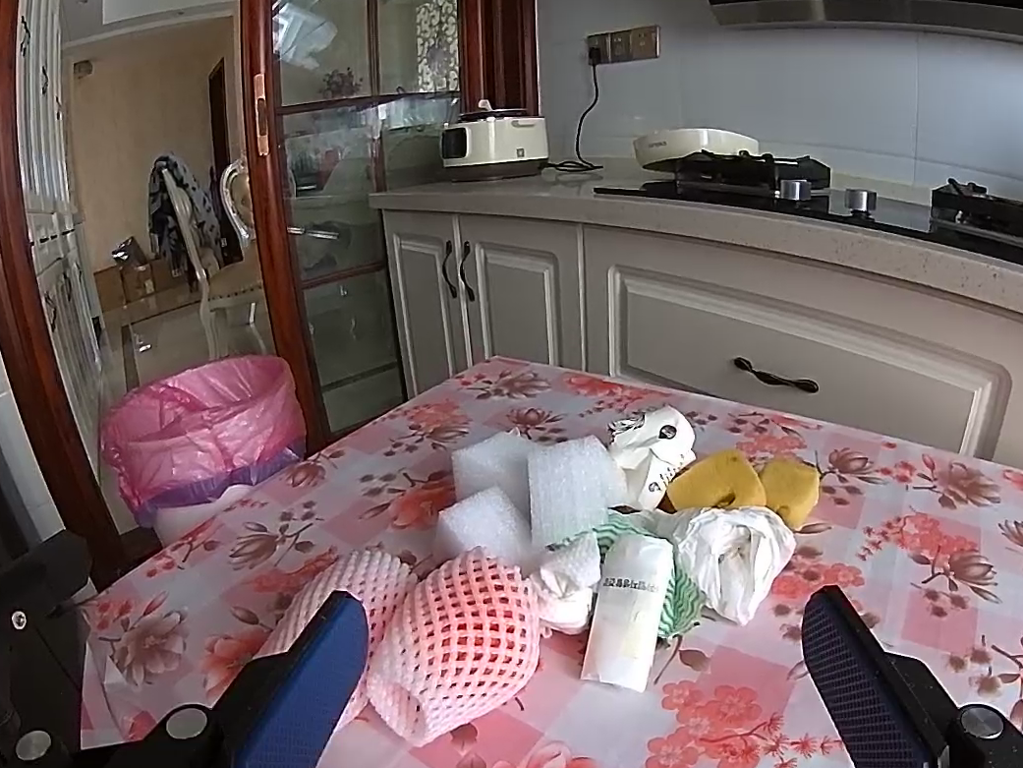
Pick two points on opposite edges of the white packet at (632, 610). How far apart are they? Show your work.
Real size ≈ 4.1 cm
Opposite edges: (595, 602), (663, 617)
Apparent size = sqrt((663 - 595)^2 + (617 - 602)^2) = 70 px
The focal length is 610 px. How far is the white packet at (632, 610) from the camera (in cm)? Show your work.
Distance from the camera = focal length * real size / apparent size = 610 * 4.1 / 70 = 35.7 cm
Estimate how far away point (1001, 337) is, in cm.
52.7
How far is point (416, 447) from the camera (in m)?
0.610
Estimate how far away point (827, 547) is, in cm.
44.6
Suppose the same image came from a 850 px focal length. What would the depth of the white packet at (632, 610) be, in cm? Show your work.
Distance from the camera = focal length * real size / apparent size = 850 * 4.1 / 70 = 49.8 cm
